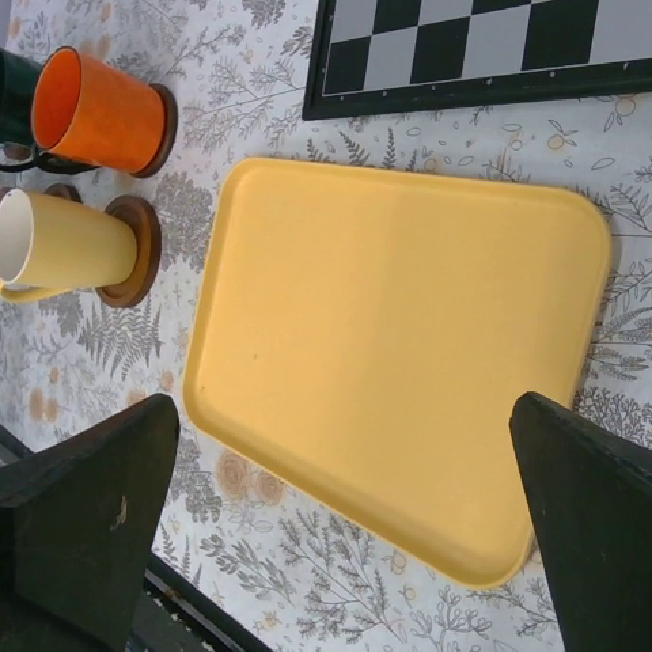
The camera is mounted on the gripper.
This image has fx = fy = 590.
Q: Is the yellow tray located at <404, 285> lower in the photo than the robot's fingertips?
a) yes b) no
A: b
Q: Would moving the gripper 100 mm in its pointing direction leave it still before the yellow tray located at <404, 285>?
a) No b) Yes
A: b
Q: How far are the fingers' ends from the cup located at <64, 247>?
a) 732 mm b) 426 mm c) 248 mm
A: b
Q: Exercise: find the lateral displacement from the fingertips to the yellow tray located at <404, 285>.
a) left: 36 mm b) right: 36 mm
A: b
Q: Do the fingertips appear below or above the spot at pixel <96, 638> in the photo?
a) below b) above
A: b
